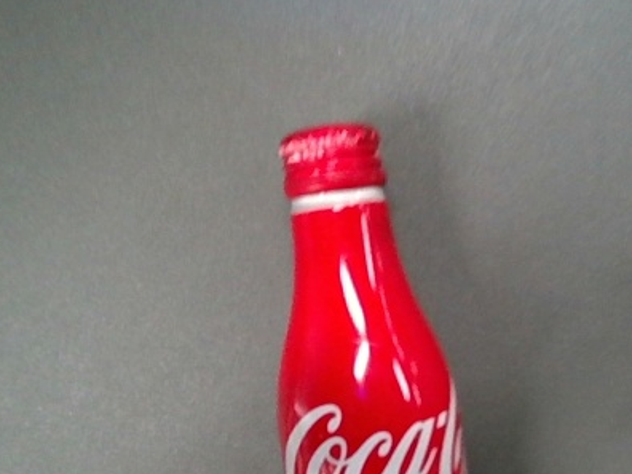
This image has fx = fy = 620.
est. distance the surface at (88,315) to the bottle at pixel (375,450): 123 millimeters.
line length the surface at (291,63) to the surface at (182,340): 99 millimeters.
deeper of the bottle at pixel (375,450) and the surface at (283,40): The surface at (283,40).
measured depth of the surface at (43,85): 221 millimeters.
